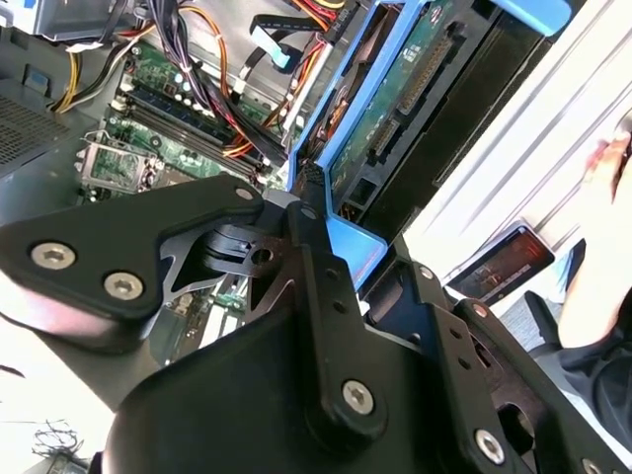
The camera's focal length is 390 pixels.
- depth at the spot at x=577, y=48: 37.1cm
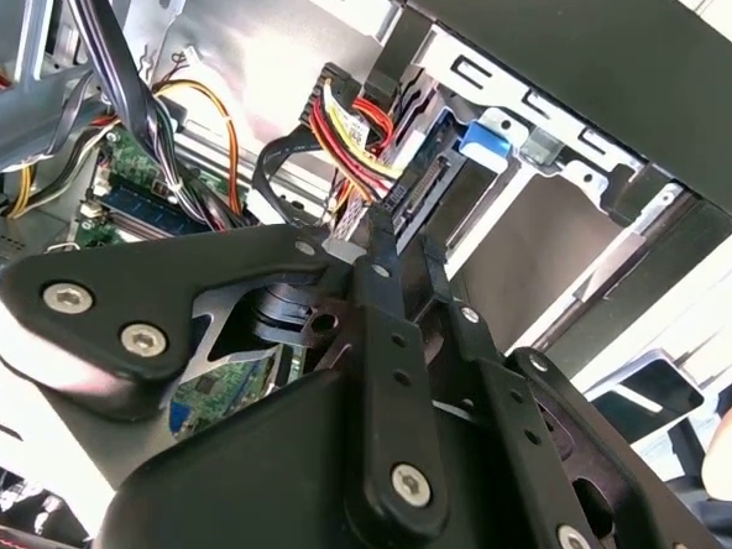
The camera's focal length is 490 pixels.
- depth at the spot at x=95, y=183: 31.5cm
